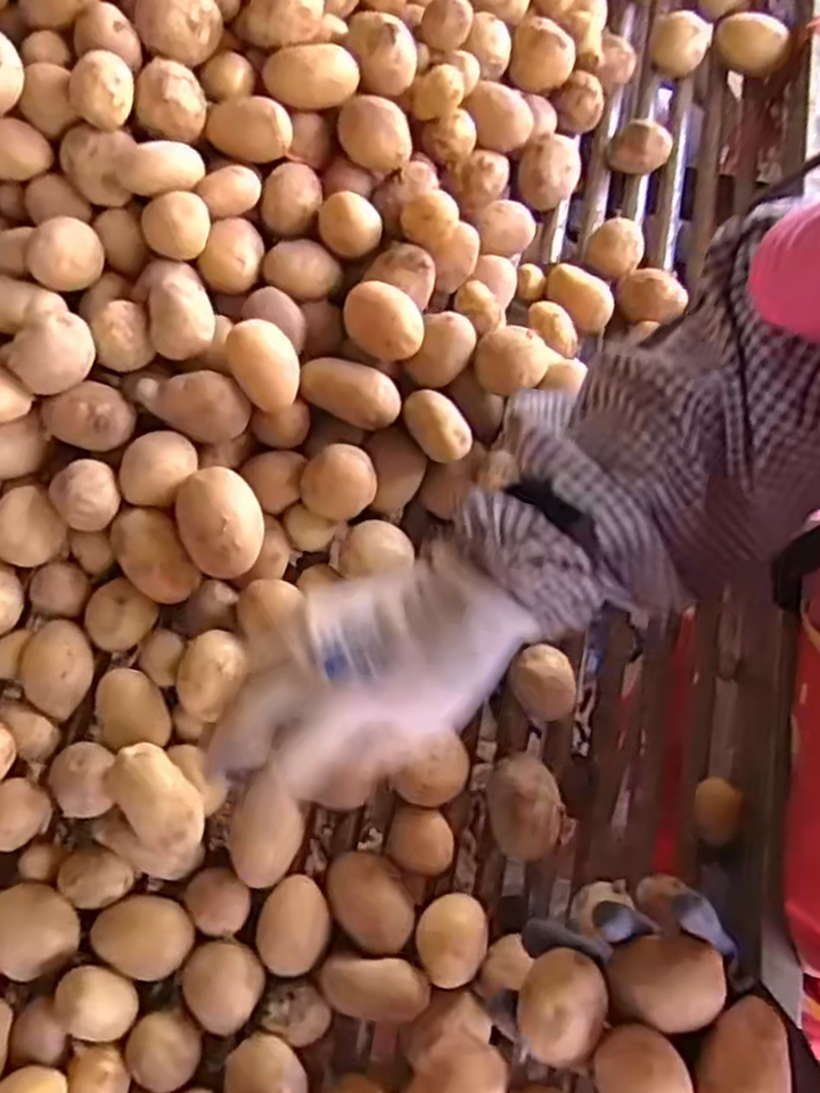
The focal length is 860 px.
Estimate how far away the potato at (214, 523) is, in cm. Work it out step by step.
Edge pixels: (219, 466), (219, 579)
Physical size ≈ 7.2 cm
Apparent size = 579 - 466 = 113 px
Distance = focal length * physical size / apparent size = 860 * 7.2 / 113 = 54.8 cm
